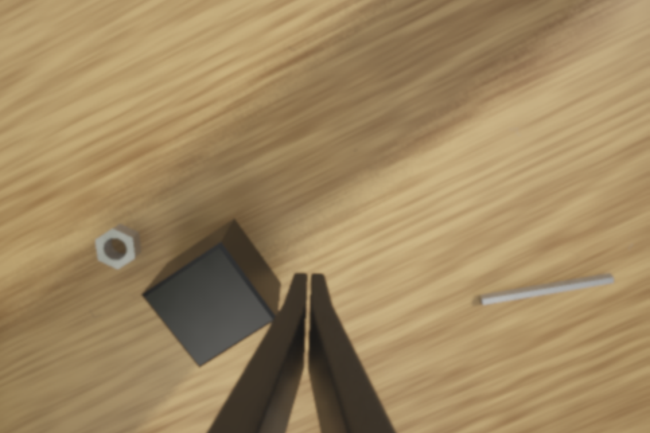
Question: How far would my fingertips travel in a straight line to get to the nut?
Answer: Around 10.2 cm.

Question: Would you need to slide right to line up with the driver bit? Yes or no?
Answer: Yes.

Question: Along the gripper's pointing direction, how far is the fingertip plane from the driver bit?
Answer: Around 5.6 cm.

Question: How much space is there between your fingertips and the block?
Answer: Around 4.0 cm.

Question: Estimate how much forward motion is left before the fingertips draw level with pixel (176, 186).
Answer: Around 5.6 cm.

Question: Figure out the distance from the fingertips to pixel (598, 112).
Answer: Around 15.3 cm.

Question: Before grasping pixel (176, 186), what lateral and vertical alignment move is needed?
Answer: 5.9 cm to the left, then 2.6 cm up.

